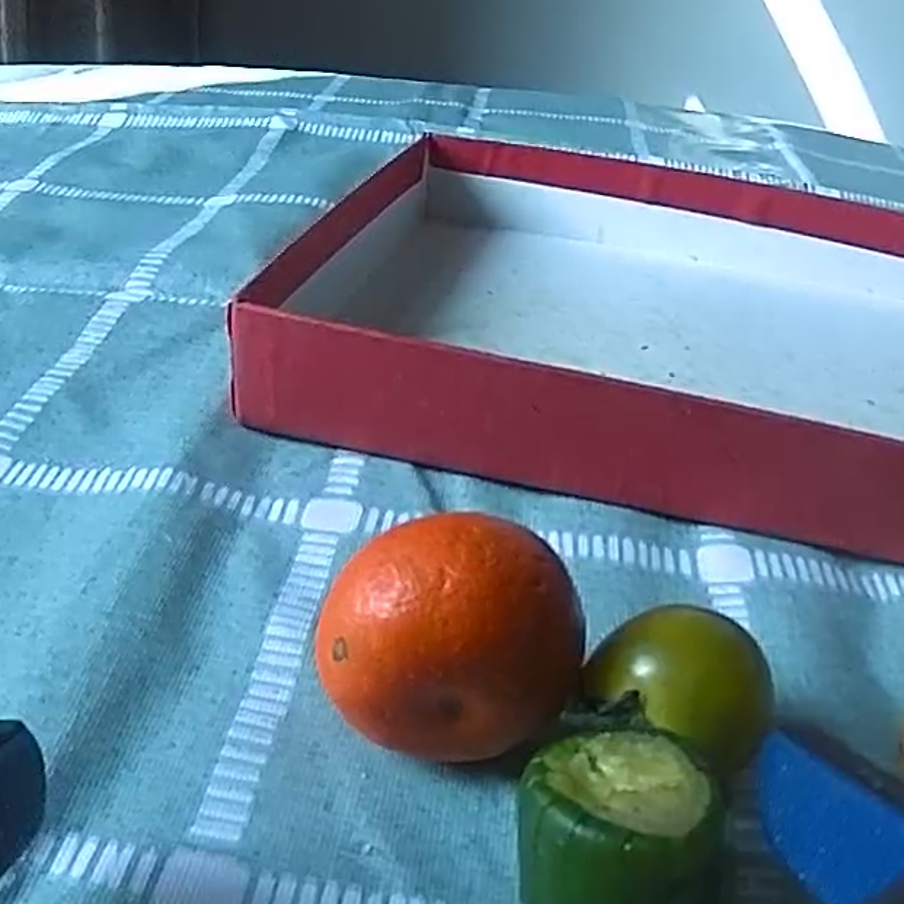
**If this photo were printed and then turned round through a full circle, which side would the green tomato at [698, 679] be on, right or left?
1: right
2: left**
1: right

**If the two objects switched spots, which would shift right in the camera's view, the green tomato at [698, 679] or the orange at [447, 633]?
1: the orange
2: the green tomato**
1: the orange

